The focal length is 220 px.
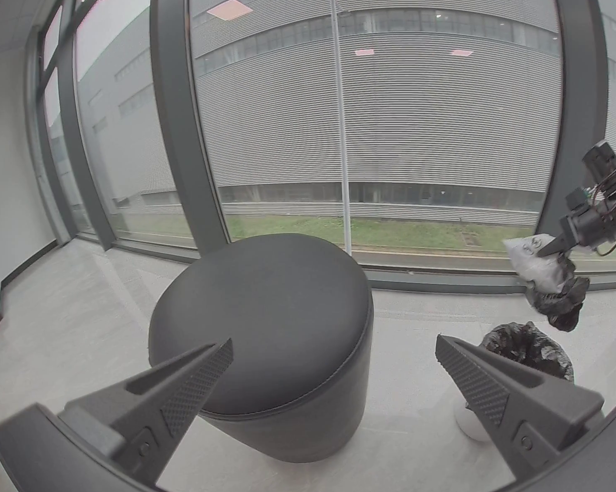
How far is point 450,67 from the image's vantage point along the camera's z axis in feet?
1.457

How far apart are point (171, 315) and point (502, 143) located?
0.949 meters

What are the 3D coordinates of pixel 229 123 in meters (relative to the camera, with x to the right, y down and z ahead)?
(-0.327, -0.487, 0.776)

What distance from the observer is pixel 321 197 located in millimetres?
825

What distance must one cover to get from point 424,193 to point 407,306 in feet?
1.397

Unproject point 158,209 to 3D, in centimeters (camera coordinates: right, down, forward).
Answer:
(-95.0, -21.3, 121.7)

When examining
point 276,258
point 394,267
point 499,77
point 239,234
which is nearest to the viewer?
point 276,258

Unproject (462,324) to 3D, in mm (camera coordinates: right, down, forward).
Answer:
(538, 287, 629)

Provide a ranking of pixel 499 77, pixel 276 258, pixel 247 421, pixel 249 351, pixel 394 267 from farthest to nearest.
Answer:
1. pixel 394 267
2. pixel 499 77
3. pixel 276 258
4. pixel 249 351
5. pixel 247 421

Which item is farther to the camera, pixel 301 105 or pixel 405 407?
pixel 301 105

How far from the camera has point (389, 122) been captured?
0.604 meters

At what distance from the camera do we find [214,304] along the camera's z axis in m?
0.260

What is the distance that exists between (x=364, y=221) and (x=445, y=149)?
1.301ft

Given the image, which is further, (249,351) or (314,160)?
(314,160)

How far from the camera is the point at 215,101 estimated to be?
0.743 metres

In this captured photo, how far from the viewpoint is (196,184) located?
0.874m

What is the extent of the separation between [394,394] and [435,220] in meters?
0.604

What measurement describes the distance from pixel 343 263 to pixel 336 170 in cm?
53.9

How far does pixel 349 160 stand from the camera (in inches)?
28.09

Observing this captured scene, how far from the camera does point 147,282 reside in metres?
1.113

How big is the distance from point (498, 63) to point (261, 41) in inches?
31.60

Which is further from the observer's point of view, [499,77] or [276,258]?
[499,77]

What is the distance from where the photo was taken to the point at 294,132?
0.724 metres
